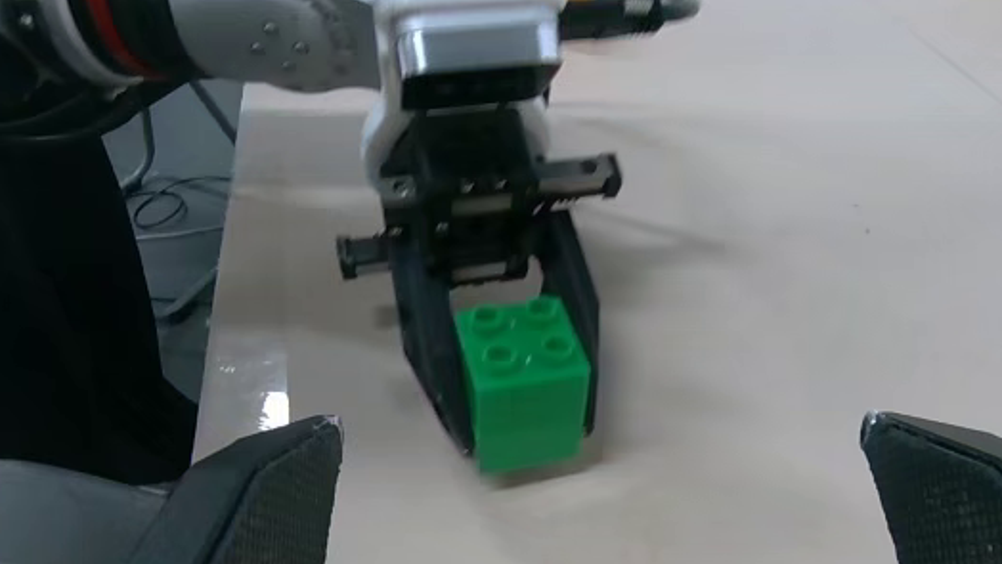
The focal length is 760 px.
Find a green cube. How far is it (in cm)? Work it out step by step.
Position in the image: (526, 360)
Opposite edges: (517, 304), (541, 465)
Size in pixels = sqrt((541 - 517)**2 + (465 - 304)**2) = 163 px
Actual size ~ 4.6 cm
Distance = focal length * actual size / size in pixels = 760 * 4.6 / 163 = 21.4 cm
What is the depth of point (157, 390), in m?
0.938
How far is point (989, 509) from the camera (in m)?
0.075
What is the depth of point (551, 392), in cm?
19.4
